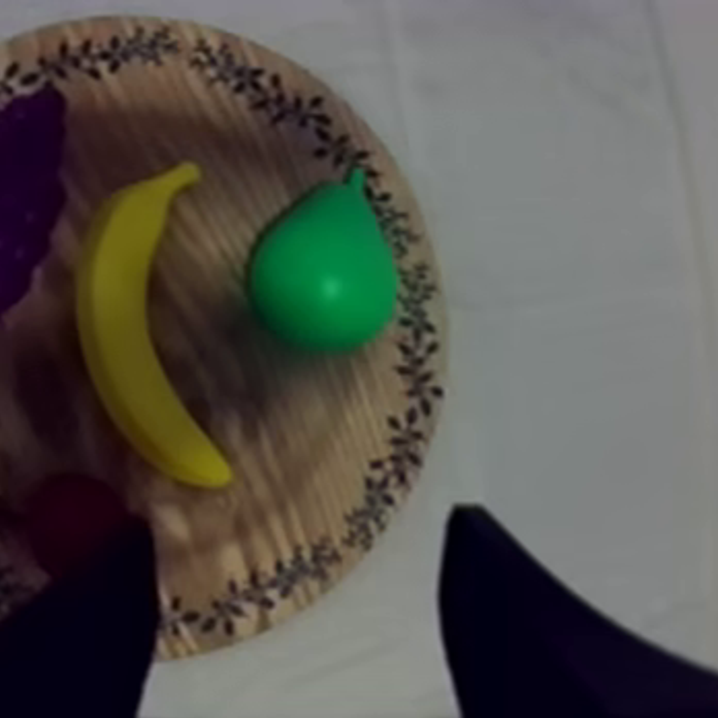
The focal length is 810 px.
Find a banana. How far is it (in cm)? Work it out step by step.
Position in the image: (135, 331)
Endpoints: (131, 185), (163, 475)
Apparent span = sqrt((163 - 131)**2 + (475 - 185)**2) = 292 px
Real span ~ 12.6 cm
Depth = focal length * real span / apparent span = 810 * 12.6 / 292 = 35.0 cm
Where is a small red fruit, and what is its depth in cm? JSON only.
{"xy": [71, 516], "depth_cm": 31.5}
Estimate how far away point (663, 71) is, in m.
0.453
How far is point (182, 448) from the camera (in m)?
0.339
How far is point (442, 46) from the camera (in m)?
0.402
